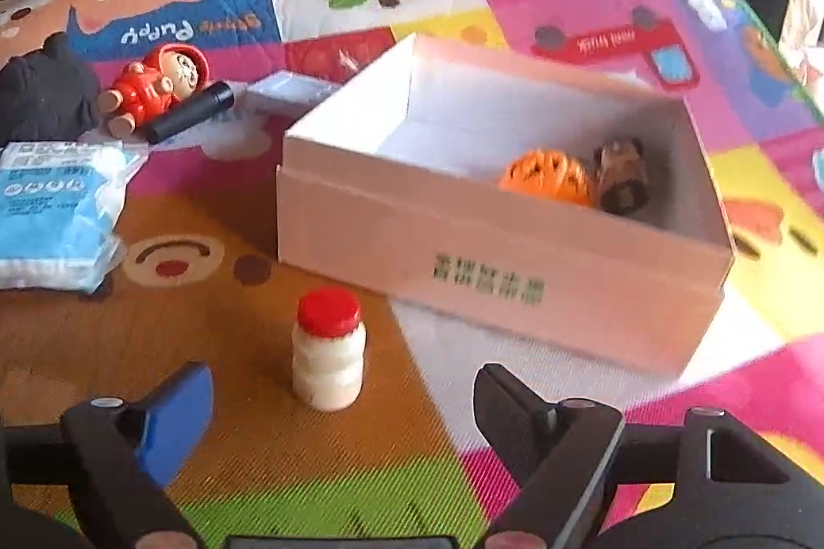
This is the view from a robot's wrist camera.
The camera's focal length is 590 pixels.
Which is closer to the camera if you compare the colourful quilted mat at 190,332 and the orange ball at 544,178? Comparing the colourful quilted mat at 190,332 and the orange ball at 544,178, the smaller distance from the camera belongs to the colourful quilted mat.
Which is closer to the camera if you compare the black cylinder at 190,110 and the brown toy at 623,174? Comparing the black cylinder at 190,110 and the brown toy at 623,174, the smaller distance from the camera belongs to the brown toy.
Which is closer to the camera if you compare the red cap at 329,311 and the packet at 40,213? Comparing the red cap at 329,311 and the packet at 40,213, the smaller distance from the camera belongs to the red cap.
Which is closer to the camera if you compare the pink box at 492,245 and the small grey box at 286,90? Comparing the pink box at 492,245 and the small grey box at 286,90, the smaller distance from the camera belongs to the pink box.
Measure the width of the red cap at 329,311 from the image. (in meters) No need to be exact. The estimated width of the red cap at 329,311 is 0.02 meters.
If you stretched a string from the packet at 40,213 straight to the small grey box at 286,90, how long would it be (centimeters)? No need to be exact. The direct distance between the packet at 40,213 and the small grey box at 286,90 works out to 23 centimeters.
